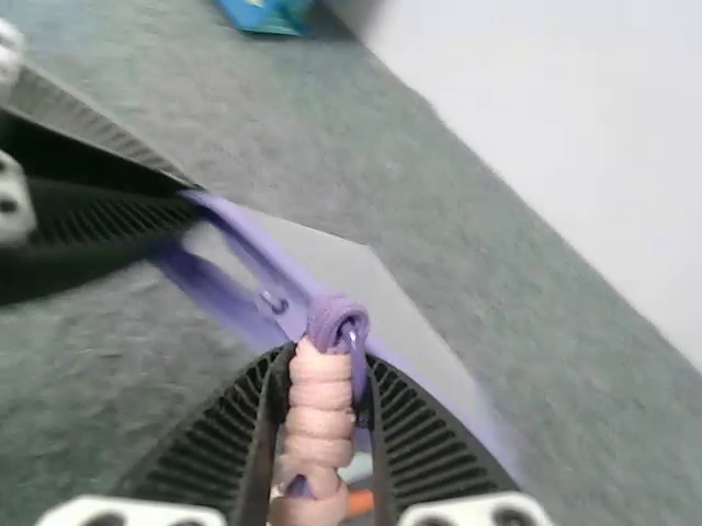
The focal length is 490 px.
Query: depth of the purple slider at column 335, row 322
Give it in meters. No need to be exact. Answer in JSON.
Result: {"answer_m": 0.10}
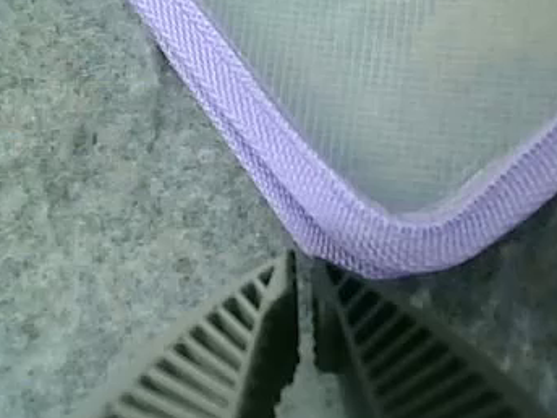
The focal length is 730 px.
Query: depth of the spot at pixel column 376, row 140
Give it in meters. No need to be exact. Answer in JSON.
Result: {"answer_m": 0.16}
